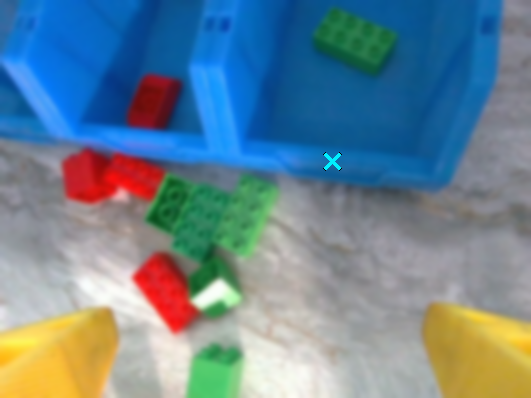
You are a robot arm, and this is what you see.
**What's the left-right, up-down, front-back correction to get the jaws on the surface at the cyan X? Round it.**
The fingertips need to go 4 cm right, 0 cm up and 14 cm forward.

